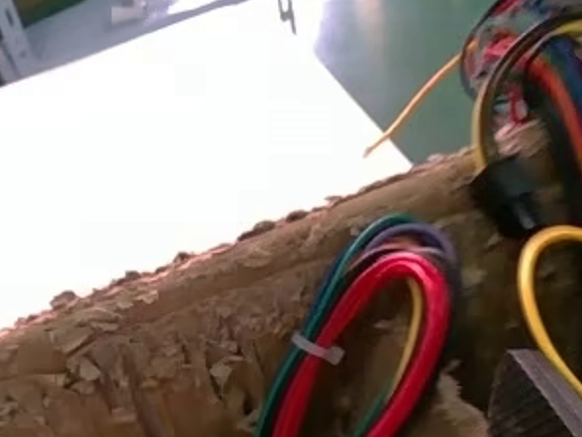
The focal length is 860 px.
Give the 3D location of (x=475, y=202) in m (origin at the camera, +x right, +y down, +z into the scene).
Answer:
(0.047, -0.003, 0.234)

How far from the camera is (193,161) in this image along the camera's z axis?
0.747m

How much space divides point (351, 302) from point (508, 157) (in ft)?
0.183

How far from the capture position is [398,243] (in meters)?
0.218

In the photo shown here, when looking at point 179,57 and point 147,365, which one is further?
point 179,57

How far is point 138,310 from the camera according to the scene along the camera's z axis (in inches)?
8.42

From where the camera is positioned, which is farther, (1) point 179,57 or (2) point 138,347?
(1) point 179,57

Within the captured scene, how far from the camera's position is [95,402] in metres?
0.220

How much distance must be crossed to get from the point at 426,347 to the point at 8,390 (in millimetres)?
104

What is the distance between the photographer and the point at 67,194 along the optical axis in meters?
0.733

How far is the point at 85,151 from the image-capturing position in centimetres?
77.5

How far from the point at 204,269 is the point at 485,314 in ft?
0.255

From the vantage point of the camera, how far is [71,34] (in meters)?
1.492

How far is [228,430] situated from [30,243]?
489 millimetres

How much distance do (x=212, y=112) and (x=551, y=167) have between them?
58.4cm

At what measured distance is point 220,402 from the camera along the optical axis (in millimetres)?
235

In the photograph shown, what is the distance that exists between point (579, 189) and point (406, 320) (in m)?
0.056

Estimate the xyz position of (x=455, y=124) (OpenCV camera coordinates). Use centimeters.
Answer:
(29.5, -16.8, 167.0)

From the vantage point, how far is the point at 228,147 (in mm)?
754

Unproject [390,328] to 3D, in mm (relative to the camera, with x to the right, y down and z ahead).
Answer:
(25, 28, 221)
